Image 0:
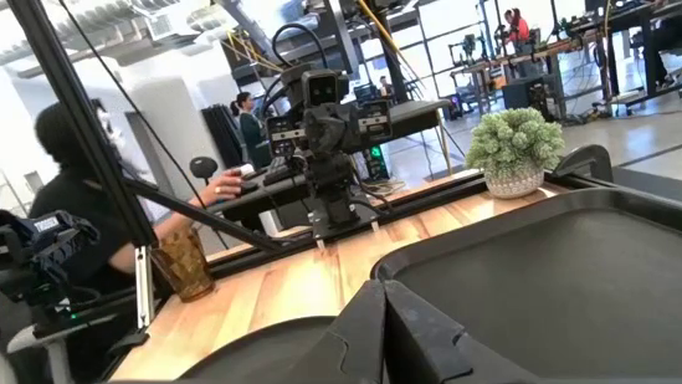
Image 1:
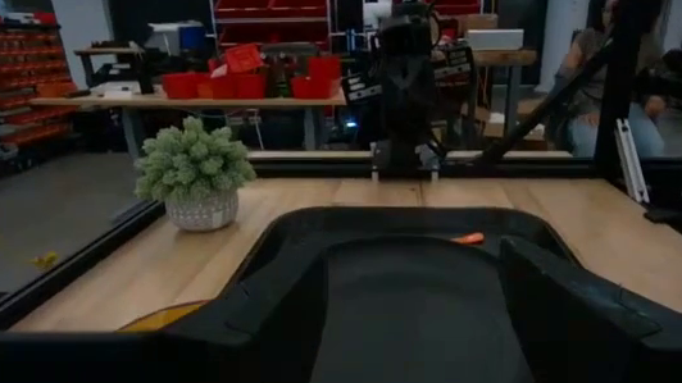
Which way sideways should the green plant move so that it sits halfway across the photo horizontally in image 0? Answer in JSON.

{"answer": "left"}

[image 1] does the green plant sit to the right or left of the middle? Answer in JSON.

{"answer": "left"}

